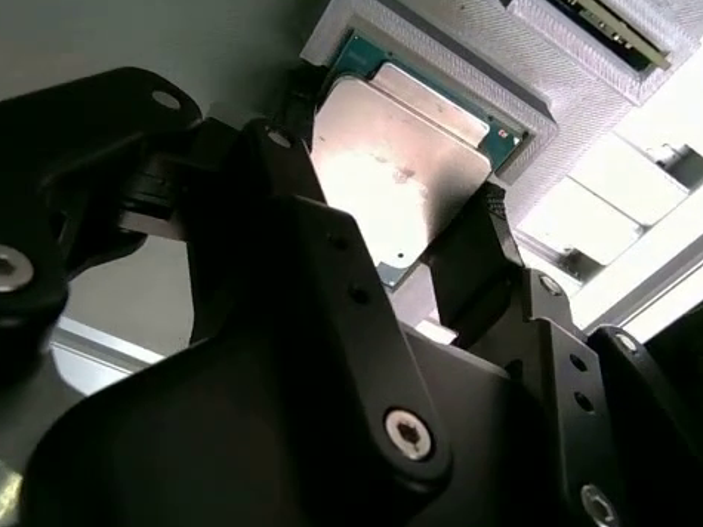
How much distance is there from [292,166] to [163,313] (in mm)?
99

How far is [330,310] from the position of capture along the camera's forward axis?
0.259ft

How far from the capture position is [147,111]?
0.336 ft

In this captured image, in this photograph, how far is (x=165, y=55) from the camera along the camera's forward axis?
136 mm

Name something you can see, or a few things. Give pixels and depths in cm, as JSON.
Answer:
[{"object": "cpu", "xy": [391, 156], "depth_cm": 13.7}]

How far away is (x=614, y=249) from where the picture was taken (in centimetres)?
18.0

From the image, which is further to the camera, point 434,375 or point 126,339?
point 126,339

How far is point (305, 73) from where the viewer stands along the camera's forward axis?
0.136m

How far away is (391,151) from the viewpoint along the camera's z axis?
0.447ft

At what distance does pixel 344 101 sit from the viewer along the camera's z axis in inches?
5.05

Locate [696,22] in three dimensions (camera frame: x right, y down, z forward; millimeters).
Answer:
(76, -53, 131)

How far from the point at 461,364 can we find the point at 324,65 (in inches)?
2.83

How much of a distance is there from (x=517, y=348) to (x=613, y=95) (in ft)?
0.233

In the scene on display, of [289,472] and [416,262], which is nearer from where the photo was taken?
[289,472]

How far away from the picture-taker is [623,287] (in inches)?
7.42

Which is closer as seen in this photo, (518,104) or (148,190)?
(148,190)

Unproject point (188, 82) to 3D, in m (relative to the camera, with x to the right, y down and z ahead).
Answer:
(-0.039, -0.043, 0.140)

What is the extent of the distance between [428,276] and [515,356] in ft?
0.196
